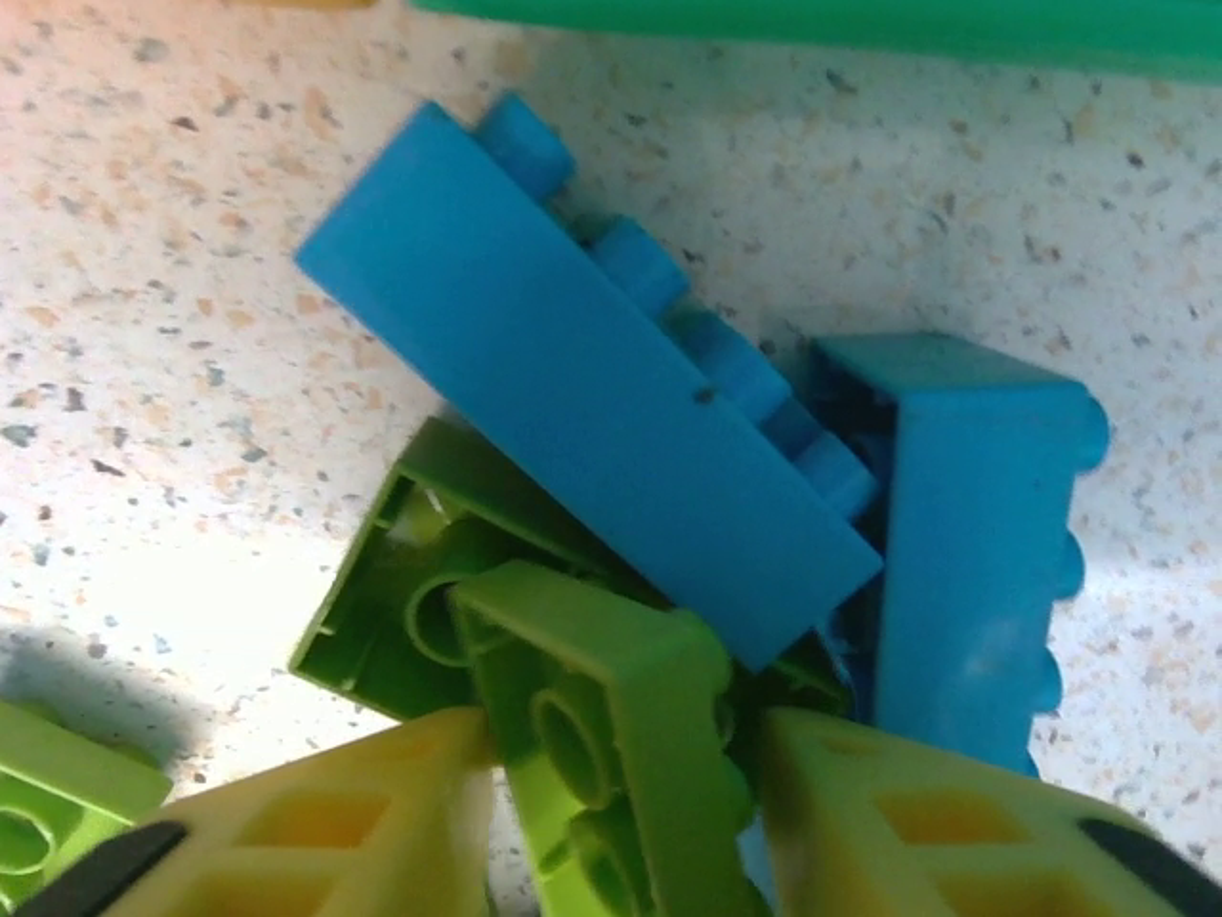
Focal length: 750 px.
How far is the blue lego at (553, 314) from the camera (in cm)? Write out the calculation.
Actual span ≈ 6.2 cm
Edges: (380, 156), (856, 589)
Span in pixels = √((856 - 380)² + (589 - 156)²) = 643 px
Depth = focal length × actual span / span in pixels = 750 × 6.2 / 643 = 7.2 cm
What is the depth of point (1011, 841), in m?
0.06
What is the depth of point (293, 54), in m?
0.09
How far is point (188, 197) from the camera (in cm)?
9.3
